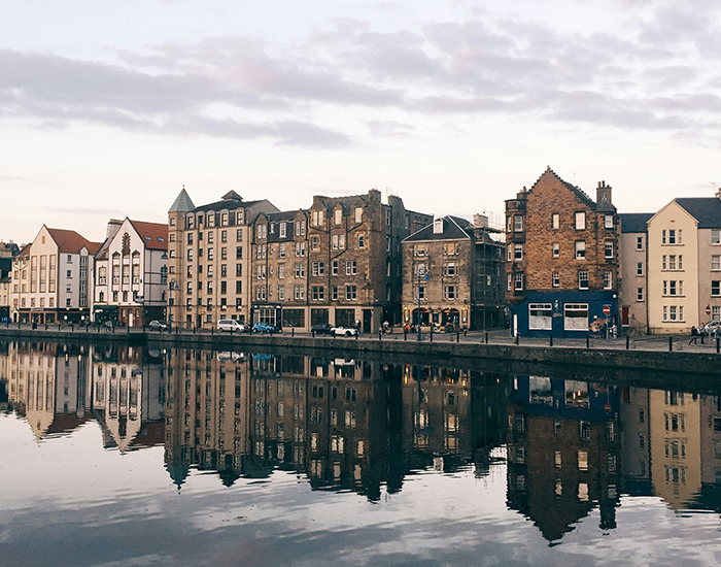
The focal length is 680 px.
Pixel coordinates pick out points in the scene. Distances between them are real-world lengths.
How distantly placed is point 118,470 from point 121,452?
3.07m

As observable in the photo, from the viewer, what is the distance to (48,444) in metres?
25.2

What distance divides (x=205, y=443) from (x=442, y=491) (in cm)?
1040

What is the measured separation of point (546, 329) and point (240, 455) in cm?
4947

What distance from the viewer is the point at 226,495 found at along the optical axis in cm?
1836

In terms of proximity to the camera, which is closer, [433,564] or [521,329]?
[433,564]

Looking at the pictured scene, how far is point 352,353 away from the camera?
64.7 m

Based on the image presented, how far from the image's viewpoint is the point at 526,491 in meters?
18.7

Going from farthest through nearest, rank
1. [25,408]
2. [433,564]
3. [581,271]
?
[581,271], [25,408], [433,564]

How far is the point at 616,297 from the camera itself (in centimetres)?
6569

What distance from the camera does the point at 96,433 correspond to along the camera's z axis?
2783 cm

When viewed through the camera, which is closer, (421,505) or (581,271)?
(421,505)

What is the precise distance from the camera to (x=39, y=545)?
14305 millimetres

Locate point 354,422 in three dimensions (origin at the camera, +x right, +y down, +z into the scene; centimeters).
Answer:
(-25, 601, 2934)

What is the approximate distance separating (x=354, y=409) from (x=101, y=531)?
18.2 m

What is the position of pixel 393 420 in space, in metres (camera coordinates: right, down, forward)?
(1.48, 6.02, 29.80)

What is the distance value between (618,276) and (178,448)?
52.8m

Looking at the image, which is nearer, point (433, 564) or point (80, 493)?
point (433, 564)

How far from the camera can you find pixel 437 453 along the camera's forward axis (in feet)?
77.3

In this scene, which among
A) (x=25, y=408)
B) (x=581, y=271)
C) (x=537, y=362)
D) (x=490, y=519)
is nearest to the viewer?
(x=490, y=519)

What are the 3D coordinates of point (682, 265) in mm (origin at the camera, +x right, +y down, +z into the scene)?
(33032, -1850, 69375)

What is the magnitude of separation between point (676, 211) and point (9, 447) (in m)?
65.5

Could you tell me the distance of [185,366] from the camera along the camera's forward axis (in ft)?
176
